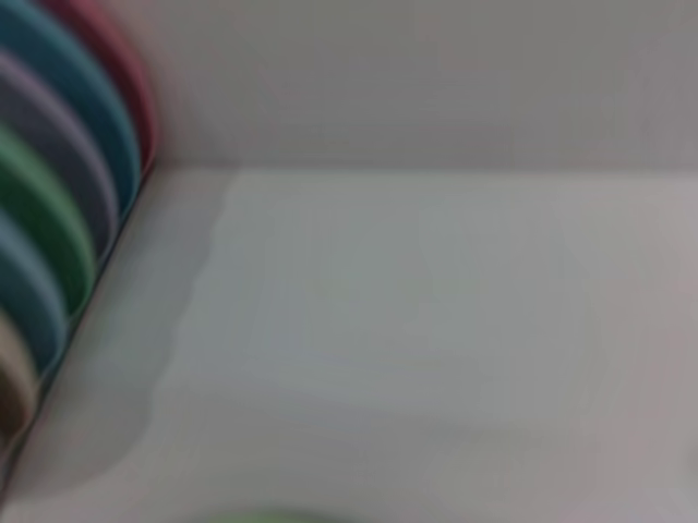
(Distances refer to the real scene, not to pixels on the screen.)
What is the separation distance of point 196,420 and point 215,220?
0.141 metres

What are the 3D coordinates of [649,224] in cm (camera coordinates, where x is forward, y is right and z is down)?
(37.4, 16.4, -2.1)

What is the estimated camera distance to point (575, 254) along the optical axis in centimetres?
37.0

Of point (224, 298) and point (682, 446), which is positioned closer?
point (682, 446)

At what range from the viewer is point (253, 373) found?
1.185ft

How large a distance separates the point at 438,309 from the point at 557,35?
15.6cm

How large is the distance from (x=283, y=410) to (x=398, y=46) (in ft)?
0.674

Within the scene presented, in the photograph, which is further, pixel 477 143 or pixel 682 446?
pixel 477 143

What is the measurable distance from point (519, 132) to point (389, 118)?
7.8cm

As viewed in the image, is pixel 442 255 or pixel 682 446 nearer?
pixel 682 446

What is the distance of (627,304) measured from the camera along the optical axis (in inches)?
13.59

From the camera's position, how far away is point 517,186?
16.03 inches

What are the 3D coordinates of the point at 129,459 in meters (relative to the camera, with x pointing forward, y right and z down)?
(0.345, -0.118, 0.102)

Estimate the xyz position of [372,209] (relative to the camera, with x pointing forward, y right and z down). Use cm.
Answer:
(41.7, 1.0, -3.4)

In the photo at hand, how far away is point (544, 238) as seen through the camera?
0.380m

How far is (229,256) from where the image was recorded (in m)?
0.416

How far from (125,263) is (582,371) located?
28.5cm

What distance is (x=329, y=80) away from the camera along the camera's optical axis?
1.269 ft

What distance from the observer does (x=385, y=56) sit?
36.8 centimetres

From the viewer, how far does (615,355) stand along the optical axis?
32.8 cm

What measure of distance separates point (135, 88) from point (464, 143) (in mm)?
197
